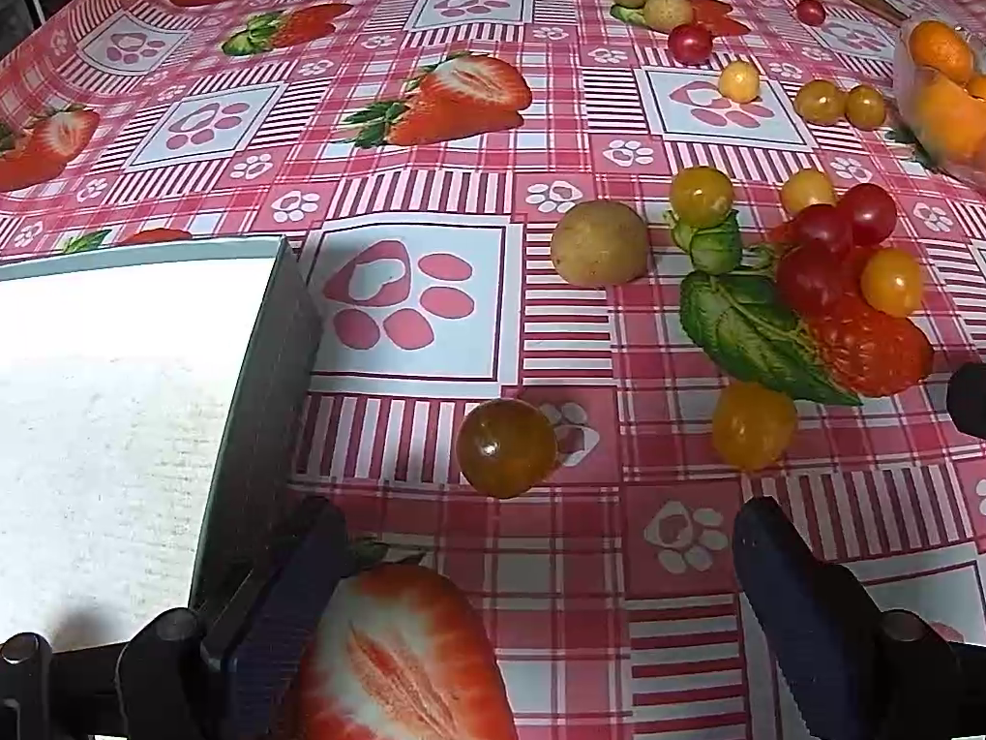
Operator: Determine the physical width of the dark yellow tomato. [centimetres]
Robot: 2.3 cm
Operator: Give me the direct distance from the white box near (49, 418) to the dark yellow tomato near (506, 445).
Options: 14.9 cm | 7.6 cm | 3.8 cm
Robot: 14.9 cm
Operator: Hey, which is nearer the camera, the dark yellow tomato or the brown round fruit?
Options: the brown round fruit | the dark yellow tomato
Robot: the dark yellow tomato
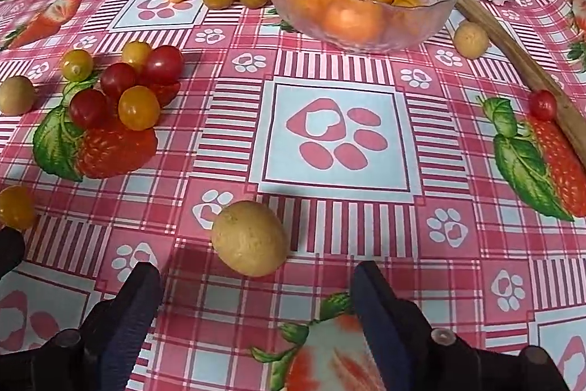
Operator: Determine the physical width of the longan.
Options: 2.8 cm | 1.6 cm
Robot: 2.8 cm
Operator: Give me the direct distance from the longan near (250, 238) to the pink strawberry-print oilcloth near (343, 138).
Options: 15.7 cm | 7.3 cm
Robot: 7.3 cm
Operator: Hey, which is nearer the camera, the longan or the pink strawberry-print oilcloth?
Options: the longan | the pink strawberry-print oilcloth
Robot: the longan
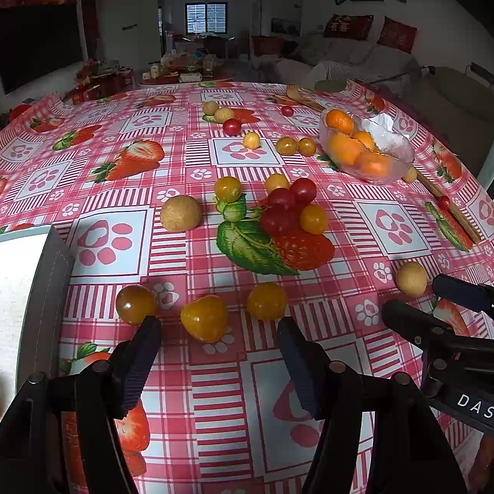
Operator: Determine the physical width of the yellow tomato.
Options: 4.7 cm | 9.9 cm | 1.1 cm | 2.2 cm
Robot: 2.2 cm
